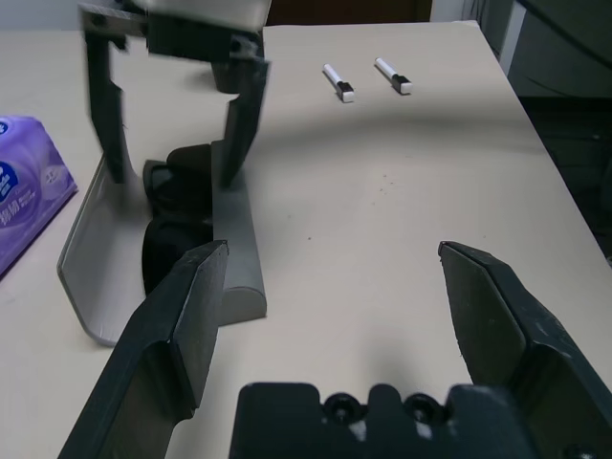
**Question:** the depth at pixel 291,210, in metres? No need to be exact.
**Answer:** About 0.26 metres.

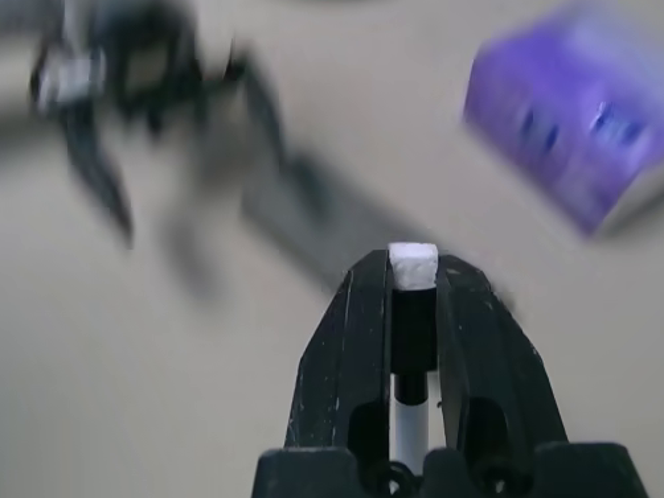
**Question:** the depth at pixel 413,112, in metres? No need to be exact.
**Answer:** About 0.38 metres.

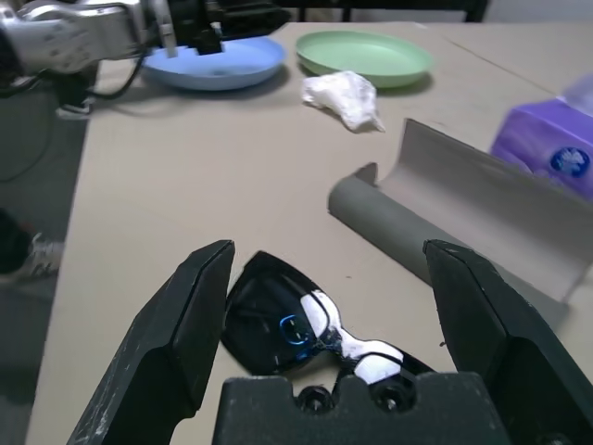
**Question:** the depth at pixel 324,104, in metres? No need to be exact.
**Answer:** About 0.40 metres.

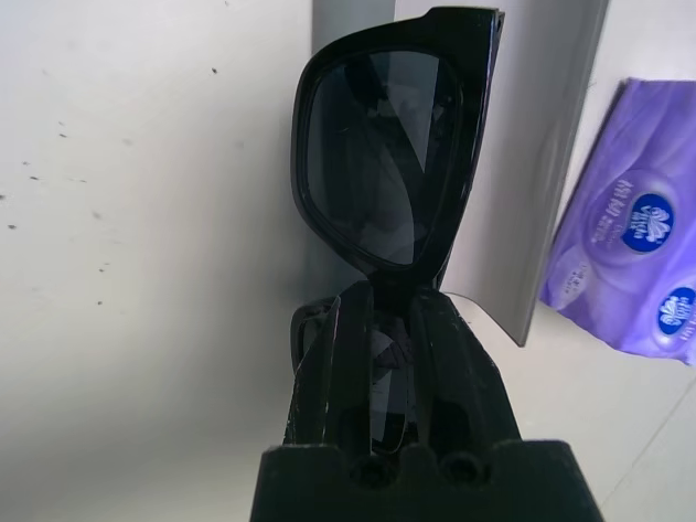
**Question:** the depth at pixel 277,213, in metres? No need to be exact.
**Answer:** About 0.18 metres.

